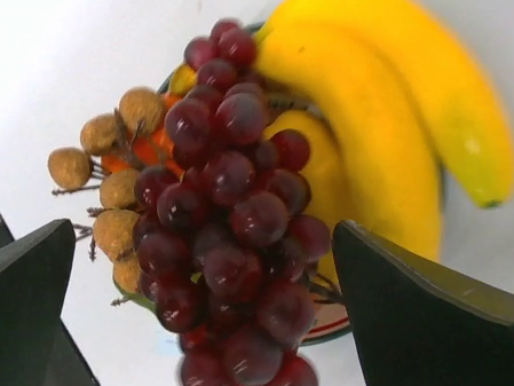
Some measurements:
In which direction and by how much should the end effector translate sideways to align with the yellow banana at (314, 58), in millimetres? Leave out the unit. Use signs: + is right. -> +55
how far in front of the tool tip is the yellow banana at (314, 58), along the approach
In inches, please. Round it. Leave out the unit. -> 4
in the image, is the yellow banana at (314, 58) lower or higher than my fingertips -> higher
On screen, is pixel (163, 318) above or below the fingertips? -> below
